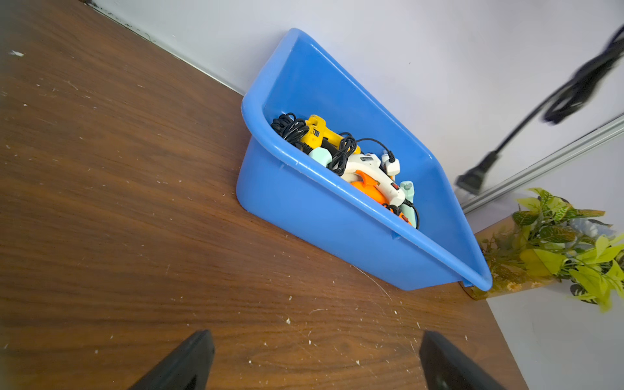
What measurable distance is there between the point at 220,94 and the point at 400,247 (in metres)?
0.36

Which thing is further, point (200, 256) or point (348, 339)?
point (348, 339)

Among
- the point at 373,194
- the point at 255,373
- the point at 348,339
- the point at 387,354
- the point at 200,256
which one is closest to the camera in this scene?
the point at 255,373

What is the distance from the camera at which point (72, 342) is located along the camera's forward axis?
147mm

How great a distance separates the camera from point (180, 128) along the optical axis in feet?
0.93

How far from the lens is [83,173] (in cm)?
19.8

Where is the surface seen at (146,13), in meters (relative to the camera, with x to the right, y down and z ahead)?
(-0.251, -0.279, 0.331)

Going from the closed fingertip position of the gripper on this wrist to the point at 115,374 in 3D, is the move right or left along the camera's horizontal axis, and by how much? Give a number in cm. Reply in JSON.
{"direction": "left", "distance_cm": 13.7}

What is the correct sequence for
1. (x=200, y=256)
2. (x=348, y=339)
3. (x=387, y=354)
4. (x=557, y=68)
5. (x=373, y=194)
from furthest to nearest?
(x=557, y=68), (x=373, y=194), (x=387, y=354), (x=348, y=339), (x=200, y=256)

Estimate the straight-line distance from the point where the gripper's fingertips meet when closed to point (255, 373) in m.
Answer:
0.15

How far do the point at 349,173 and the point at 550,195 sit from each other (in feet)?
1.59

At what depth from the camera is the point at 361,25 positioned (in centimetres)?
35.6

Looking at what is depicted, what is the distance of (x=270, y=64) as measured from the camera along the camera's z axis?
0.23 metres

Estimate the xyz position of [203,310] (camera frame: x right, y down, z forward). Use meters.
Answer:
(-0.099, 0.086, 0.200)

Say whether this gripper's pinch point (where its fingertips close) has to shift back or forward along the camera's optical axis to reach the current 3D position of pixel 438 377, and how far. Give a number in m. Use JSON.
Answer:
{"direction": "back", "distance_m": 0.017}

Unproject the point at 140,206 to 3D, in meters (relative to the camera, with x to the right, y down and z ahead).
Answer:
(-0.166, -0.003, 0.211)

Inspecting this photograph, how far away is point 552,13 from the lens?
360 mm

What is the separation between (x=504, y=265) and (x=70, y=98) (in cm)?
78.6

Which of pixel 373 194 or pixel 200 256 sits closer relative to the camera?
pixel 200 256

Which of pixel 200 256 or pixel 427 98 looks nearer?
pixel 200 256

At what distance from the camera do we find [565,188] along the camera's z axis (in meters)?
0.56

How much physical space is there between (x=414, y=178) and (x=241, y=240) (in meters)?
0.42

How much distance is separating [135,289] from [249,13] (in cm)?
37.9

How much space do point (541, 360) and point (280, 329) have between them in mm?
731

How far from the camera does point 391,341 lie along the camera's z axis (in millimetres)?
318

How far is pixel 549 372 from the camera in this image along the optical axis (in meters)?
0.53

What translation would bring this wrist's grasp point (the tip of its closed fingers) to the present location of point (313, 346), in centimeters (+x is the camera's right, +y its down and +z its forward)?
(0.1, 9.2, 14.9)
